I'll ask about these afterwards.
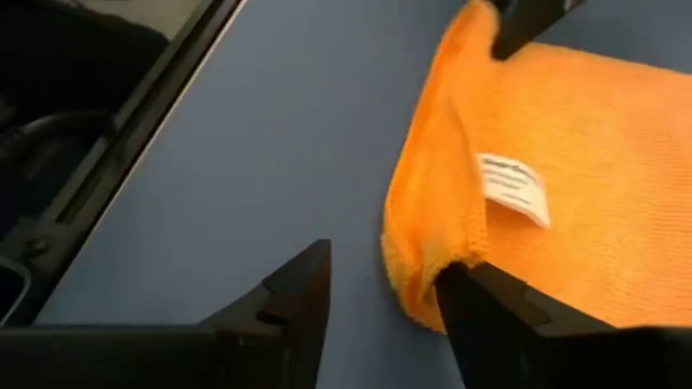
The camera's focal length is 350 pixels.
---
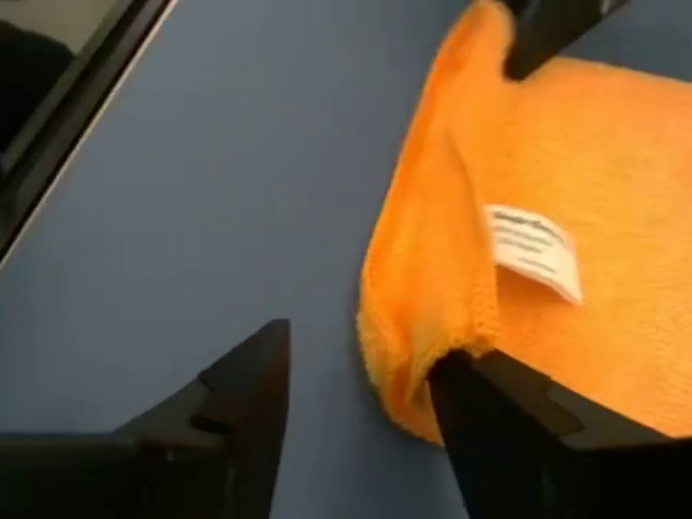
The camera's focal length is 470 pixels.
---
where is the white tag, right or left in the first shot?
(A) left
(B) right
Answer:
(B) right
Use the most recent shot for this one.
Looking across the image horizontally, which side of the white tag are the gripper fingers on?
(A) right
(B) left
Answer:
(B) left
